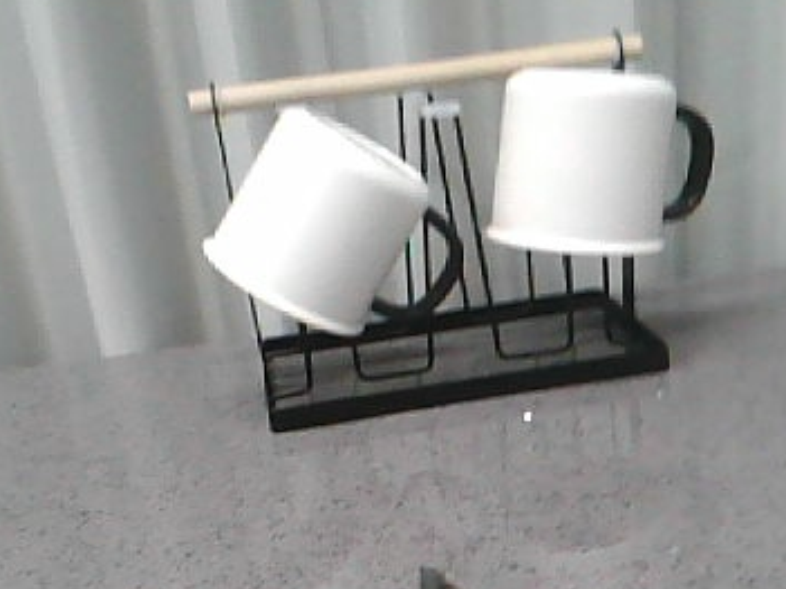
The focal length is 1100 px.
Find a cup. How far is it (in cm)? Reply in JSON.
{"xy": [323, 216], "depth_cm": 53.4}
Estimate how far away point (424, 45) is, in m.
0.714
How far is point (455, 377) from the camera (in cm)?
64.7
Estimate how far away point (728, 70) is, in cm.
75.1
